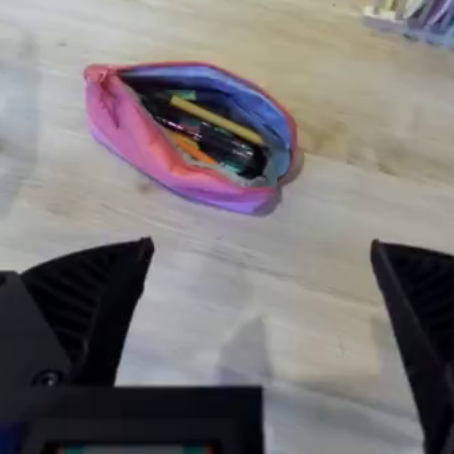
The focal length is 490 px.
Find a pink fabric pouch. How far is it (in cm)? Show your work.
Location: (126, 130)
Edge pixels: (85, 77), (291, 174)
Apparent size = √((291 − 85)² + (174 − 77)²) = 228 px
Real size ≈ 21.6 cm
Distance from the camera = focal length × real size ÷ apparent size = 490 × 21.6 ÷ 228 = 46.4 cm
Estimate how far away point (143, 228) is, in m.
0.496
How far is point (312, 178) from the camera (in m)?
0.509
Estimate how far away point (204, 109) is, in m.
0.496
